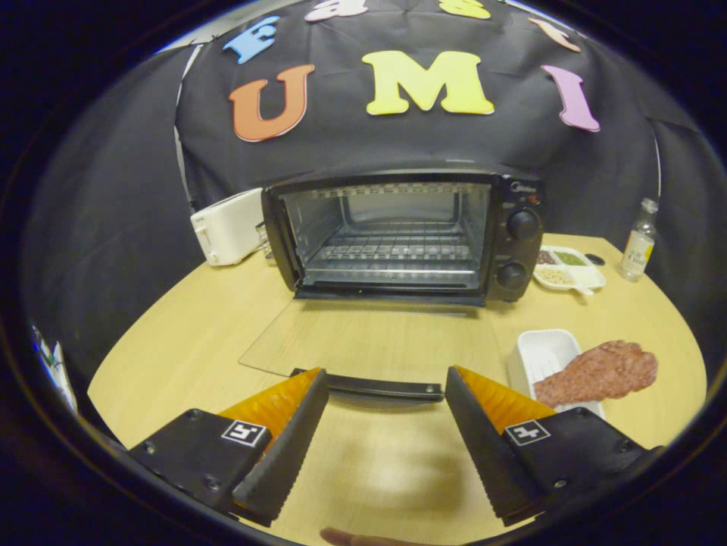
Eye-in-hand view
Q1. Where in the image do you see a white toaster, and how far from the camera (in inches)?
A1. [227, 227], 20in

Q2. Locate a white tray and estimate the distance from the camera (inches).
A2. [541, 353], 8in

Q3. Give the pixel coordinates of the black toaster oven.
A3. [404, 231]

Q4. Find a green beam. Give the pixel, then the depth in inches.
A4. I can't tell, because I don't see any green beam.

